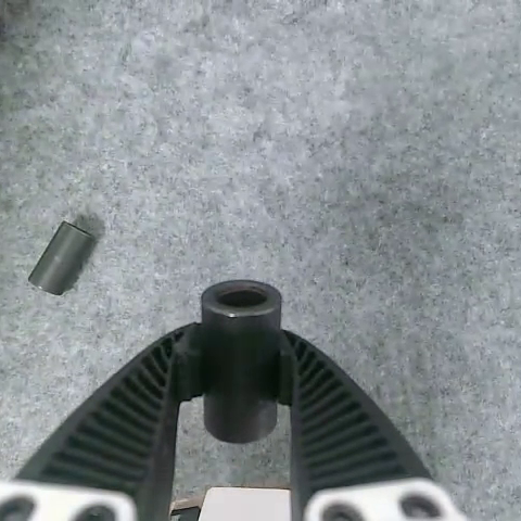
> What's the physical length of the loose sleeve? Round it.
4 cm
